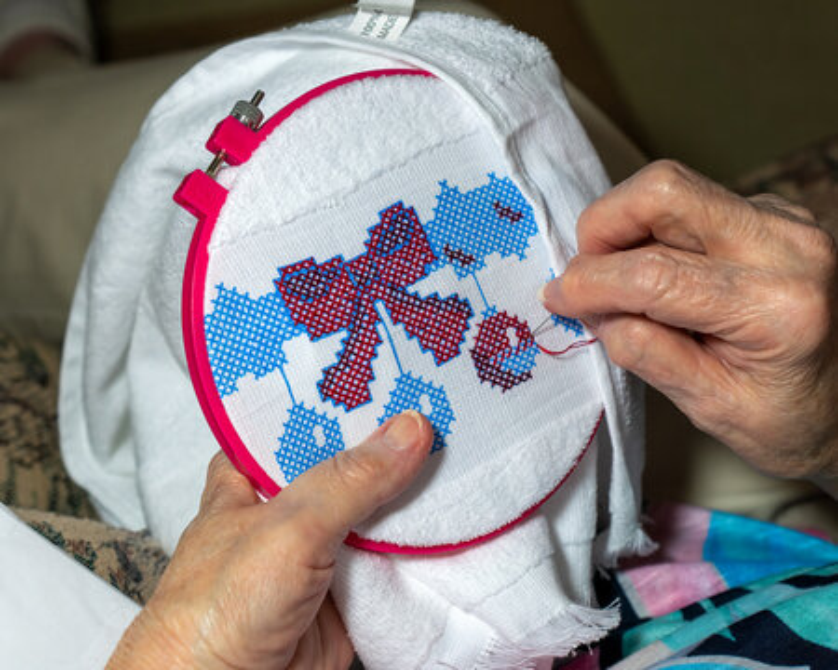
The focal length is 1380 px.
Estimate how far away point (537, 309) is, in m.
0.585
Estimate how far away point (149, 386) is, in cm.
64.8
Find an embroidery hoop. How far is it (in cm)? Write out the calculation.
Pixel: (196, 285)
Endpoints: (207, 144), (367, 549)
Apparent span = sqrt((367 - 207)^2 + (549 - 144)^2) = 435 px
True span ≈ 17.0 cm
Depth = focal length * true span / apparent span = 1380 * 17.0 / 435 = 53.9 cm
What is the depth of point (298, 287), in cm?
54.5
